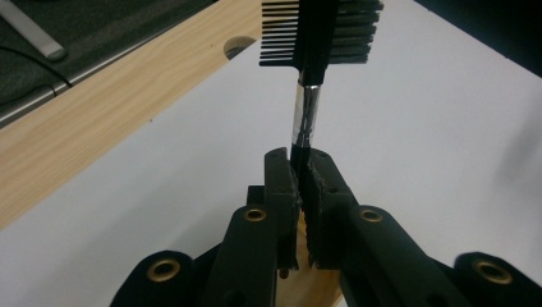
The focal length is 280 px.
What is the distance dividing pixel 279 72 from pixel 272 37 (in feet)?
0.781

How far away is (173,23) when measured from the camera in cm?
134.0

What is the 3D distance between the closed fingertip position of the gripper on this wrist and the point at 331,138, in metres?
0.181

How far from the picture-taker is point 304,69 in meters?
0.081

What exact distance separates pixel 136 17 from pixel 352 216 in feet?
5.130

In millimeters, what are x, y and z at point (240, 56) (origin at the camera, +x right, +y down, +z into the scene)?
(-34, -110, 316)

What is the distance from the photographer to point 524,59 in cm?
40.2

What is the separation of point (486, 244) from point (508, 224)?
1.48 inches

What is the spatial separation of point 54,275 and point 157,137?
12.9 cm

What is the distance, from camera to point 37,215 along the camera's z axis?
0.701 ft

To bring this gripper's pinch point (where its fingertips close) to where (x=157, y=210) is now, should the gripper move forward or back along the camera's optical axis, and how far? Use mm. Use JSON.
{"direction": "forward", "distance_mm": 114}

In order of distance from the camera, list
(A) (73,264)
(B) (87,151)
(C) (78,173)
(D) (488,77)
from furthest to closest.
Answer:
(D) (488,77), (B) (87,151), (C) (78,173), (A) (73,264)

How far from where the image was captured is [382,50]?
1.164 ft

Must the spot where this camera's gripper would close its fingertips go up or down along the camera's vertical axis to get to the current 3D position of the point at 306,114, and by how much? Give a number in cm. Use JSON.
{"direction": "up", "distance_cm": 2.0}

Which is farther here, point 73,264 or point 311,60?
point 73,264

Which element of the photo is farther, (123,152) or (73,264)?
(123,152)

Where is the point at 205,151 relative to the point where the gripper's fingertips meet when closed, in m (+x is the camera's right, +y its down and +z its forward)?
(-0.071, -0.009, 0.144)

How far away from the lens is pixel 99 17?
4.216 feet

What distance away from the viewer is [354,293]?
0.223 ft

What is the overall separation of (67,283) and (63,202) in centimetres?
6.2

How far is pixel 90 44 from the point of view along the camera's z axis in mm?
1213

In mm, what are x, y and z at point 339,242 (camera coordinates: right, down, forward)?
(20, 25, 79)

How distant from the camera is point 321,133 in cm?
28.6

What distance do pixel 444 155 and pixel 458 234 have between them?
8.4 centimetres

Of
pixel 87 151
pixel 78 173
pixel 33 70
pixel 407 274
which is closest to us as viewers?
pixel 407 274

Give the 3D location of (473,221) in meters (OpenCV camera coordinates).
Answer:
(0.197, 0.066, 0.268)

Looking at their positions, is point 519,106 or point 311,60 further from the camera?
point 519,106
